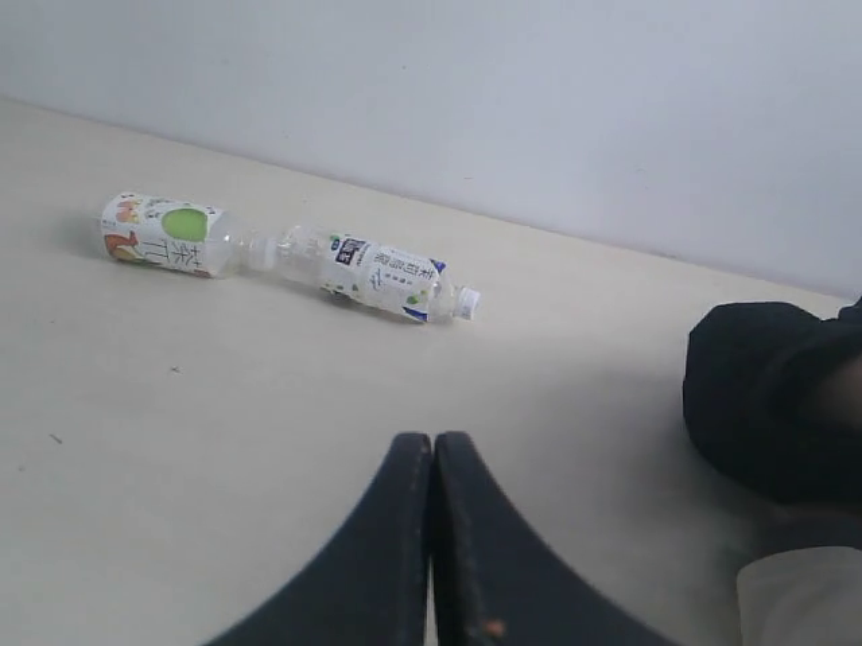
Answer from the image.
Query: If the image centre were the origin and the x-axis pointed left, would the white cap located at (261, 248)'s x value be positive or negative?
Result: positive
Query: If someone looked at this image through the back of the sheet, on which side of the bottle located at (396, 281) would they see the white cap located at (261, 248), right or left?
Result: right
